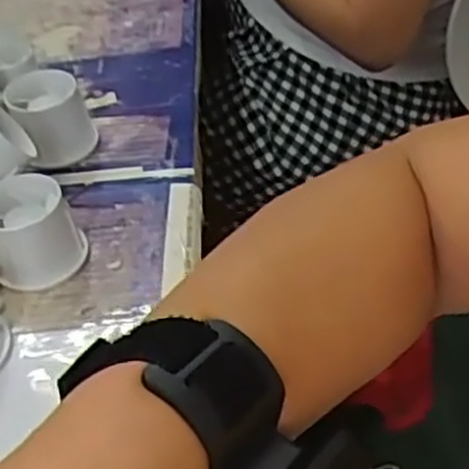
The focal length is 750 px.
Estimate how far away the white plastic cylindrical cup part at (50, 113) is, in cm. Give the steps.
Endpoints: (31, 71), (72, 164)
True size ~ 7.3 cm
Size in the image = sqrt((72 - 31)**2 + (164 - 71)**2) = 102 px
Depth = focal length * true size / size in the image = 750 * 7.3 / 102 = 53.7 cm
